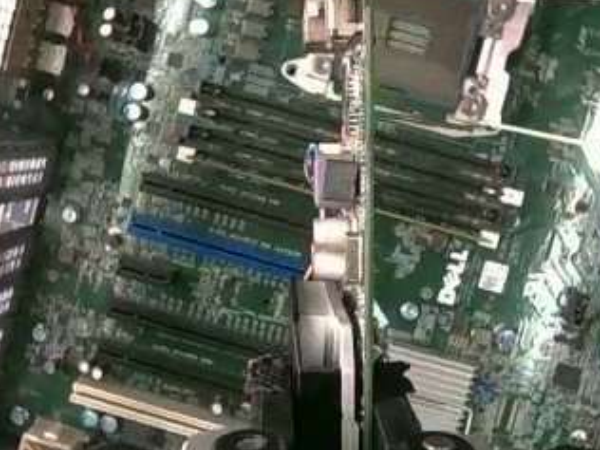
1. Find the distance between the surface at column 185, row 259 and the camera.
35.0 centimeters
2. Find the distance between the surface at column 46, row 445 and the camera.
33.7 centimeters
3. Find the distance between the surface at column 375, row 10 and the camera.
33.3 centimeters
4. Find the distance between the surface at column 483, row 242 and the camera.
32.1 centimeters
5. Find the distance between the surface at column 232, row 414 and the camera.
35.3 centimeters
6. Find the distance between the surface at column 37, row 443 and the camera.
33.8 centimeters
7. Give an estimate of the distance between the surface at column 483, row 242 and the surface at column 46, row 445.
21.2 centimeters
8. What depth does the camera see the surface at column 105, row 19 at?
33.5 centimeters
